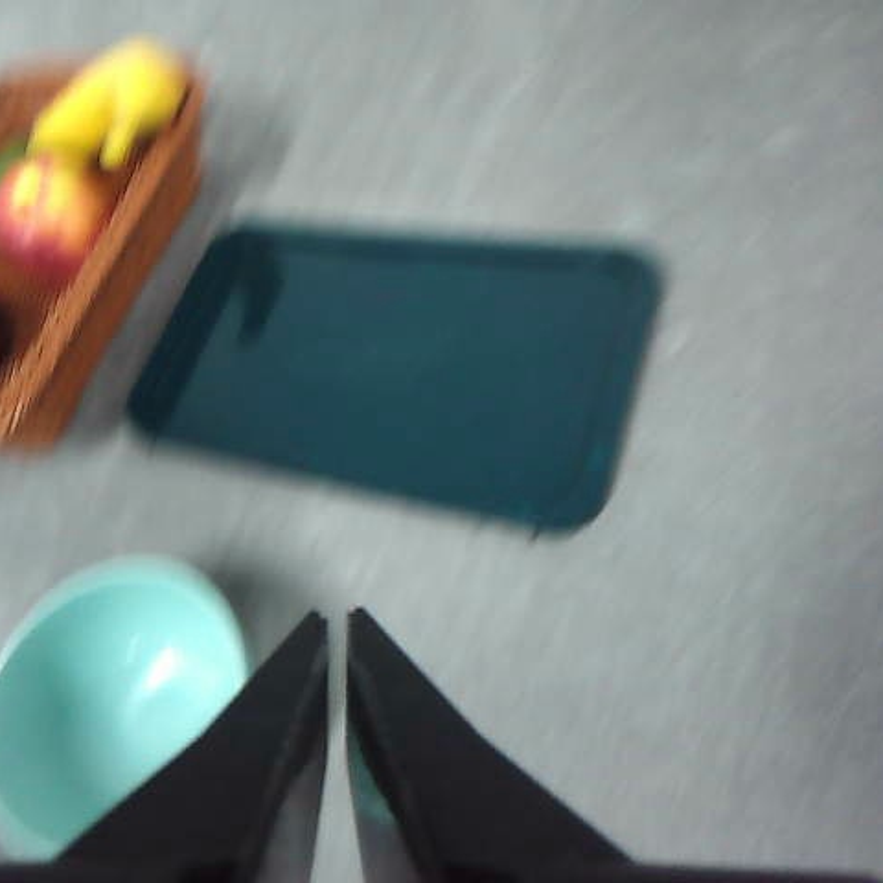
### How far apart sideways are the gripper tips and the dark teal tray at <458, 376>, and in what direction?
6.3 centimetres right, roughly.

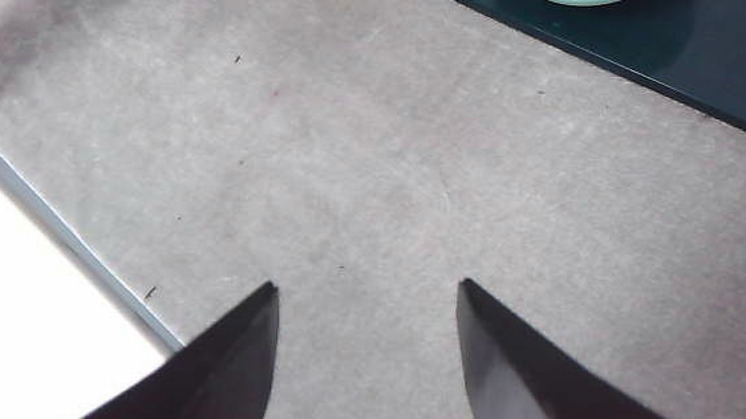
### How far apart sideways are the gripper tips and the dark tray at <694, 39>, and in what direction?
16.9 centimetres right, roughly.

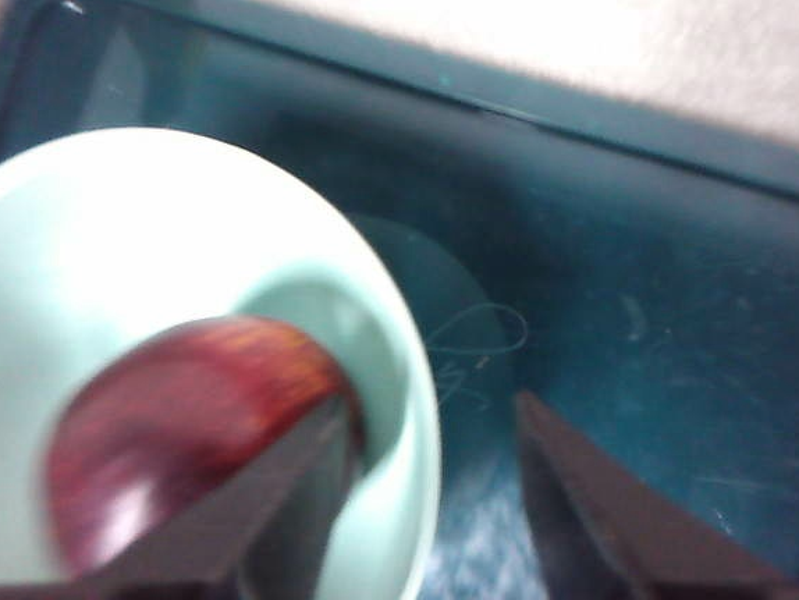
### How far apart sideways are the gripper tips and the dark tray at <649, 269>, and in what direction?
5.2 centimetres right, roughly.

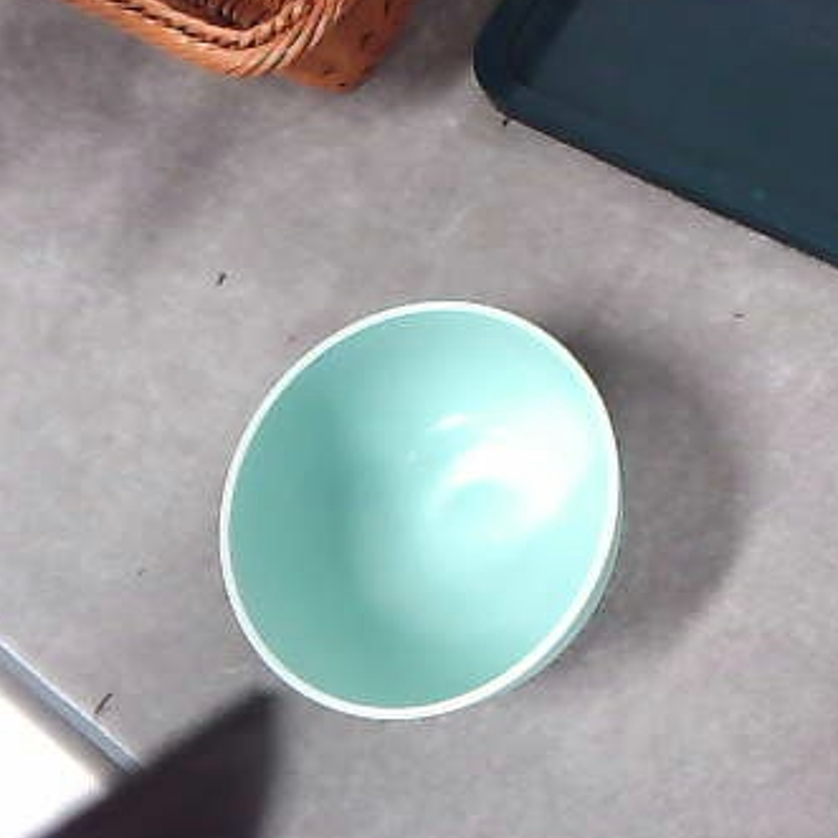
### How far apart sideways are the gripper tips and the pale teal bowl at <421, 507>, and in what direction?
4.8 centimetres left, roughly.

